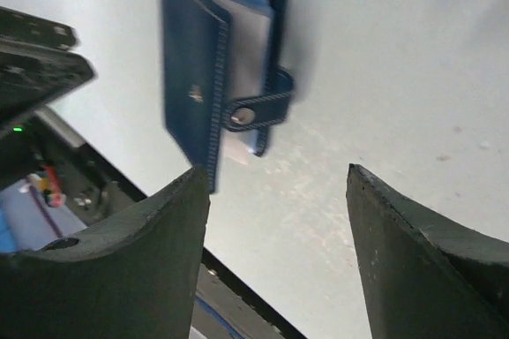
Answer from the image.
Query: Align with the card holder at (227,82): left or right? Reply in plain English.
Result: From what I can see, left.
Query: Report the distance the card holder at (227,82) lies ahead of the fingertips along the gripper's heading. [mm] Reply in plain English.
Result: Approximately 41 mm.
